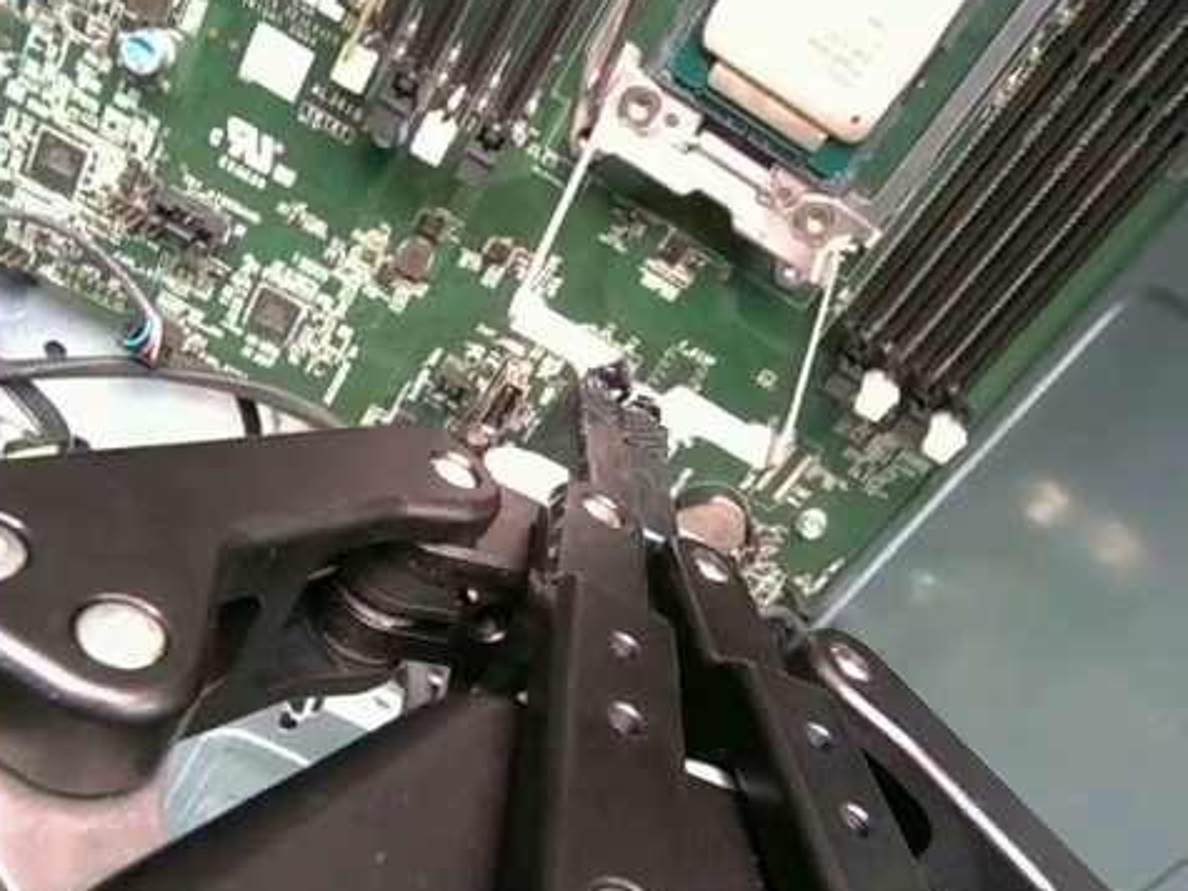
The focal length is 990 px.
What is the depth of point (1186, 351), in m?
0.20
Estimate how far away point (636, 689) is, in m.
0.09
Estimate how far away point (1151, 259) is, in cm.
21.9
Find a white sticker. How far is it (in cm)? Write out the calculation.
Position in the image: (273, 63)
Edge pixels: (249, 48), (309, 78)
Span in the image = sqrt((309 - 249)^2 + (78 - 48)^2) = 67 px
Physical span ≈ 1.4 cm
Depth = focal length * physical span / span in the image = 990 * 1.4 / 67 = 20.7 cm
